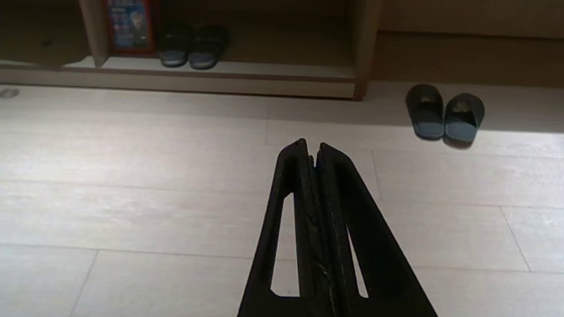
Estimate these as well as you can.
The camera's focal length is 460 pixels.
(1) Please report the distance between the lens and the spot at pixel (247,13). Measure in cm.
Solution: I'd estimate 172.2 centimeters.
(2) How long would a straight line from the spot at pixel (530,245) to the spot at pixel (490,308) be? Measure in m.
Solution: roughly 0.214 meters
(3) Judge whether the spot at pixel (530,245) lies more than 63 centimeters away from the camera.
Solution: yes
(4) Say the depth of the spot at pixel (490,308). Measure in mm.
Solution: That's 865 millimeters.
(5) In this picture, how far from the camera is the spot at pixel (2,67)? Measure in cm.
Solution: About 139.3 centimeters from the camera.
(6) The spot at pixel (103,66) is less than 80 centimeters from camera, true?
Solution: no
